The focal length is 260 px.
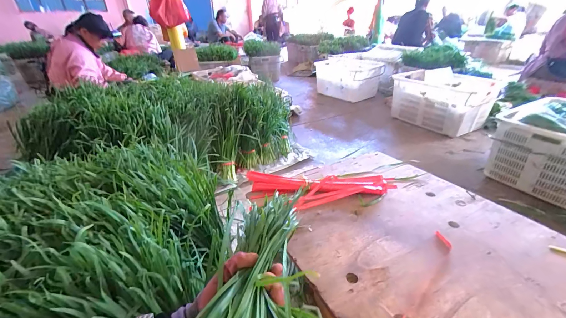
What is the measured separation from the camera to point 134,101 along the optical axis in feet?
4.38

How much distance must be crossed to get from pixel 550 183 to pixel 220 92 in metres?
1.76

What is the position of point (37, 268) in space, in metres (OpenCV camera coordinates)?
(-0.458, 0.204, 0.481)

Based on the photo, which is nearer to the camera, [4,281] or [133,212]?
[4,281]

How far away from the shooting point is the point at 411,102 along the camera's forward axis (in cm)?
222.8

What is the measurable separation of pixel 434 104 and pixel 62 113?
2.40m

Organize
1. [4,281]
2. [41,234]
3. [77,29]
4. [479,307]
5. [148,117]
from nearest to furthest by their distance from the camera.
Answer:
[479,307] → [4,281] → [41,234] → [148,117] → [77,29]

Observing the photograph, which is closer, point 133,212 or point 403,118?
point 133,212

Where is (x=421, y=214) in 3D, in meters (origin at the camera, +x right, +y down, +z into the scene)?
(0.327, 0.132, 0.607)

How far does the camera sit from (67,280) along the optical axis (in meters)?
0.47

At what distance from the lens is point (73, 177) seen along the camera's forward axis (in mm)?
702

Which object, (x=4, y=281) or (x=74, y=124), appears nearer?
(x=4, y=281)

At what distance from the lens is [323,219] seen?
0.62 metres

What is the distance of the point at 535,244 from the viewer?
525 mm

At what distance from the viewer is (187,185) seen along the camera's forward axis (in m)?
0.75

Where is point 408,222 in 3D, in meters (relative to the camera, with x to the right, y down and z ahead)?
(0.287, 0.145, 0.591)

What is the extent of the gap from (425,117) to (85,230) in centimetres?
219.5

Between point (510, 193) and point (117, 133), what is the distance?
6.471ft

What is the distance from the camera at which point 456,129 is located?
6.247 ft

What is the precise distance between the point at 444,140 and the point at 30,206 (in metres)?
2.28

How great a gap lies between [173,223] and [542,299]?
0.76 meters

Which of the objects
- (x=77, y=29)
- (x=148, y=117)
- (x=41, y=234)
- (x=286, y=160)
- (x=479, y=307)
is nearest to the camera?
(x=479, y=307)

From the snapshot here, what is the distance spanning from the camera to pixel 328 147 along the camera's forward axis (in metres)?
1.90
